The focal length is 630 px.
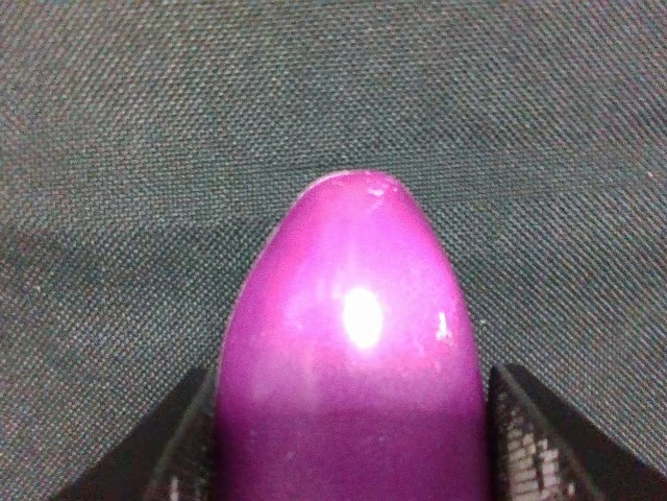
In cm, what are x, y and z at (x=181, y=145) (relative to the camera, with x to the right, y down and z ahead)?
(-4.4, -3.1, 18.4)

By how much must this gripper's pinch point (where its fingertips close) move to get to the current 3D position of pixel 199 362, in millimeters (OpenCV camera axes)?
(-45, 5, 79)

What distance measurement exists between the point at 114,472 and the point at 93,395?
12.3 centimetres

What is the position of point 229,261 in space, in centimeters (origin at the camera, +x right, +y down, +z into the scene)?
(-3.2, 0.3, 19.2)

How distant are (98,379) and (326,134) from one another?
0.103 meters

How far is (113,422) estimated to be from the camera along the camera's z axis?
20.2 centimetres

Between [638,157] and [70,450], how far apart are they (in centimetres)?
19.8

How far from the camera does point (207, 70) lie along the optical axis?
0.589 feet

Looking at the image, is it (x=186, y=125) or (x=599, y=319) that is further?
(x=599, y=319)

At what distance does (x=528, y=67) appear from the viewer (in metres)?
0.184

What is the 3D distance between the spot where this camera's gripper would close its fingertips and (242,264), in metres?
0.083

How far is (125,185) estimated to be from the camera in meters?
0.185

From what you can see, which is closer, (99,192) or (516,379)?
(516,379)

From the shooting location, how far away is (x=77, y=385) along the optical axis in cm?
19.9

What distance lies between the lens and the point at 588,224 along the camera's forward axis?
196 mm

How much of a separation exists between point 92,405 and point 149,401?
0.018m

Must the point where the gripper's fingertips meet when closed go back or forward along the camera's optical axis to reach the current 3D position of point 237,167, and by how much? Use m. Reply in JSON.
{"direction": "forward", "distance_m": 0.066}

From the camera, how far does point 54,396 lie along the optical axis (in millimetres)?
199

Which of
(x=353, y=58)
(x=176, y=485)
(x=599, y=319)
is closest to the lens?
(x=176, y=485)

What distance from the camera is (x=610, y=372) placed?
0.208 metres

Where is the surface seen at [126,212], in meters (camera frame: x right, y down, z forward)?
(-0.061, -0.011, 0.186)

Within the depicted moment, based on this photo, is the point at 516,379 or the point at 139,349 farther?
the point at 139,349

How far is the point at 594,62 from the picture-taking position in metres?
0.185

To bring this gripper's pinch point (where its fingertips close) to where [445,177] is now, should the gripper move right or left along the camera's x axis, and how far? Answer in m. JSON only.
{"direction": "right", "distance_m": 0.031}

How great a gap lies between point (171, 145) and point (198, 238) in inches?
1.10

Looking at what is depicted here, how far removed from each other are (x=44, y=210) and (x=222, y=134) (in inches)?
2.20

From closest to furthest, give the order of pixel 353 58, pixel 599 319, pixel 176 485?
1. pixel 176 485
2. pixel 353 58
3. pixel 599 319
